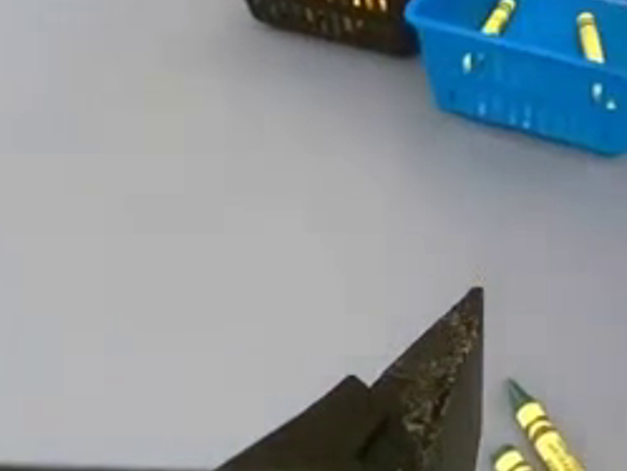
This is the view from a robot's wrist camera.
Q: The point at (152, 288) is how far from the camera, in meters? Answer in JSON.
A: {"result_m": 0.320}
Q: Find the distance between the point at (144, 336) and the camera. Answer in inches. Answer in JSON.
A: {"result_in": 12.0}
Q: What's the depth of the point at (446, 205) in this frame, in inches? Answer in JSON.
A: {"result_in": 13.1}
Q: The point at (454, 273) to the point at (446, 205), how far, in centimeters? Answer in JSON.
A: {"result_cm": 3.5}
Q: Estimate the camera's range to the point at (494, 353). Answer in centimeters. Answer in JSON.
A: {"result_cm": 28.4}
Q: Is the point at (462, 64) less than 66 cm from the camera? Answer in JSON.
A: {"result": true}
